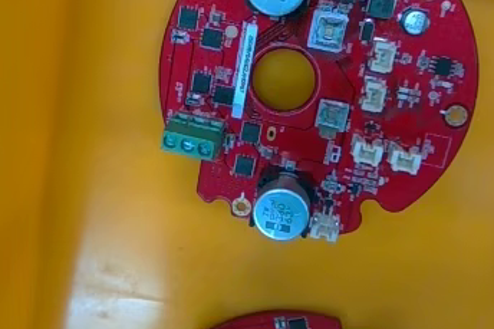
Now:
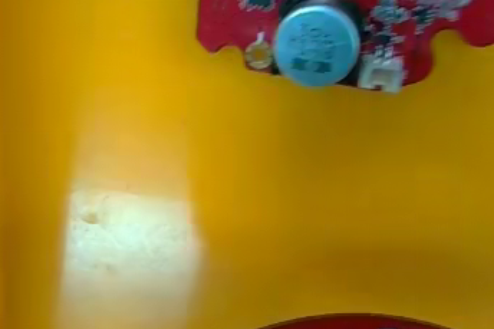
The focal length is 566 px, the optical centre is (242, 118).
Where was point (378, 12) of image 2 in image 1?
[324, 184]
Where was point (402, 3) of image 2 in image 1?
[341, 180]
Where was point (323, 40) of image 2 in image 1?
[286, 212]
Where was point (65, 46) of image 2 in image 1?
[98, 189]
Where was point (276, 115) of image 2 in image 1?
[250, 244]
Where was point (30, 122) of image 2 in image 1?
[65, 241]
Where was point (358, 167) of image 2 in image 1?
[308, 284]
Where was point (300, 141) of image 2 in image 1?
[267, 264]
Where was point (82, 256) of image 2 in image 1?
out of view
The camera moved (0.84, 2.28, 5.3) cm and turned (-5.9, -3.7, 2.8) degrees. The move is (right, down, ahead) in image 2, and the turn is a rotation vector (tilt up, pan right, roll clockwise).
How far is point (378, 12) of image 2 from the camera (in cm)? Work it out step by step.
Match in image 1: (324, 184)
Lens distortion: small
With the camera's turn undone = (324, 184) rotated by (5.9, 3.7, -2.8) degrees = (363, 121)
Disparity in y = 121 - 12 = 109 px
Pixels from centre = 121 - 118 = 3 px
Depth = (focal length · move down - pixels from centre · move ahead) / disparity = (566 · 2.28 - 3 · 5.3) / 109 = (1290.48 - 15.9) / 109 = 1274.58 / 109 = 11.7 cm
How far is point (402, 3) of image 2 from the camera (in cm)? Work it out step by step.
Match in image 1: (341, 180)
Lens distortion: small
With the camera's turn undone = (341, 180) rotated by (5.9, 3.7, -2.8) degrees = (380, 116)
Disparity in y = 116 - 3 = 113 px
Pixels from centre = 116 - 118 = -2 px
Depth = (focal length · move down - pixels from centre · move ahead) / disparity = (566 · 2.28 - (-2) · 5.3) / 113 = (1290.48 - (-10.6)) / 113 = 1301.08 / 113 = 11.5 cm
